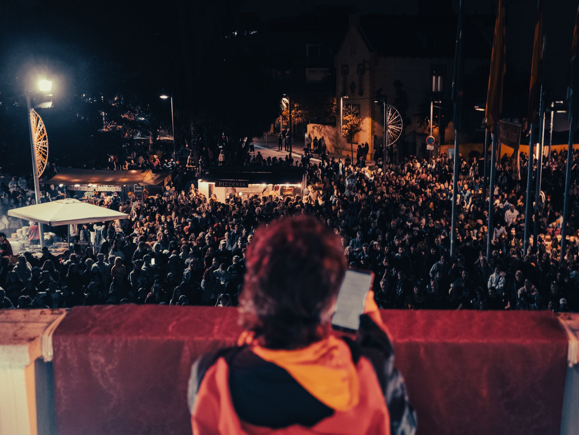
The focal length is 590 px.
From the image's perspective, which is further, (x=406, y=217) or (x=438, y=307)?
(x=406, y=217)

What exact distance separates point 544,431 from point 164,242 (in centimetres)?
1151

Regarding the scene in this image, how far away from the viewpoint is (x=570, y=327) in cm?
245

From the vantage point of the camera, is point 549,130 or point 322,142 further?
point 322,142

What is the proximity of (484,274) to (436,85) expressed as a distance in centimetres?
3099

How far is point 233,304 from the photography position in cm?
829

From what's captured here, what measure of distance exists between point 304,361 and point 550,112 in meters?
21.9

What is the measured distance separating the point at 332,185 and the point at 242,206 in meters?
5.52

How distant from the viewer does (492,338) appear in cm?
235

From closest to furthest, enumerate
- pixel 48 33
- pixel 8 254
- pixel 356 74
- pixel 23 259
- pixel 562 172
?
pixel 23 259
pixel 8 254
pixel 562 172
pixel 48 33
pixel 356 74

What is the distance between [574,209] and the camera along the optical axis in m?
17.3

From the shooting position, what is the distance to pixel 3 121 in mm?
23395

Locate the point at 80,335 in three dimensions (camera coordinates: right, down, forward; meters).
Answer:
(-0.87, 0.49, 2.46)

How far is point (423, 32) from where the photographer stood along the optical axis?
39.9 meters

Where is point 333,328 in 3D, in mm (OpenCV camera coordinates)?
(148, 368, 1945)

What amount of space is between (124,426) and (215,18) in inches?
1295

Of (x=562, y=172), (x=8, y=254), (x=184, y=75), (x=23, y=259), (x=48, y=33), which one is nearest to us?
(x=23, y=259)

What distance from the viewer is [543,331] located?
2387 millimetres

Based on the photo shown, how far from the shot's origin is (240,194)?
74.0 ft

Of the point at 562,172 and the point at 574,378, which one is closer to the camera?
the point at 574,378

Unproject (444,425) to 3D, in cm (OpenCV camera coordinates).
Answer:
(64, 86, 242)

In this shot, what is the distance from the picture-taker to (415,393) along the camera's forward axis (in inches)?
94.4

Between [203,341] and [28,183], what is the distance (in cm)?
2470
